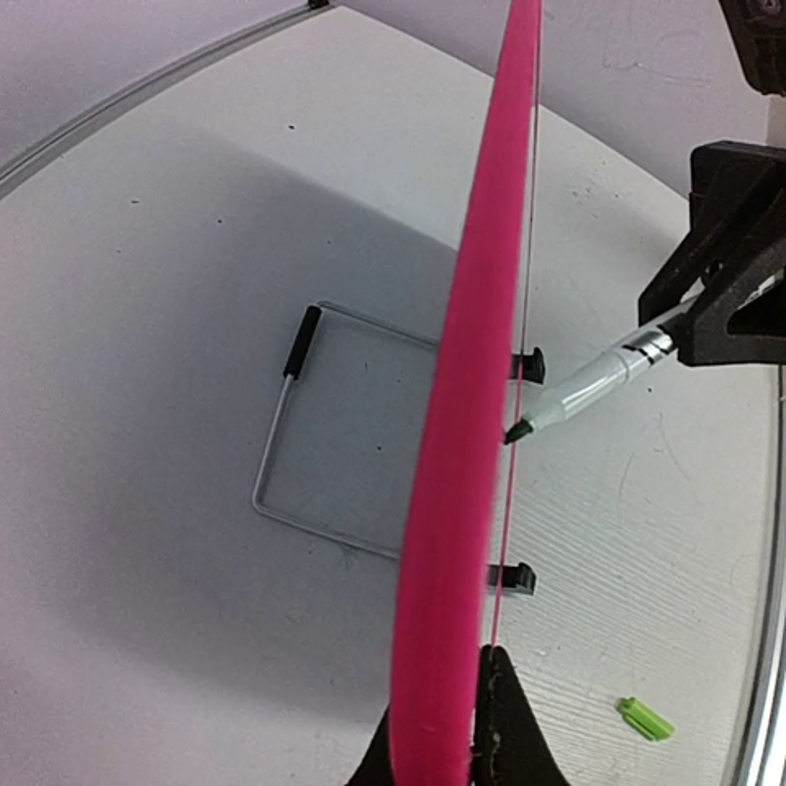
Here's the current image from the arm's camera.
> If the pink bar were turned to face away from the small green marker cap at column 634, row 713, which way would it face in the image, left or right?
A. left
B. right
A.
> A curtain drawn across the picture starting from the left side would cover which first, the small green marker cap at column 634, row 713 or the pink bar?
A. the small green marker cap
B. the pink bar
B.
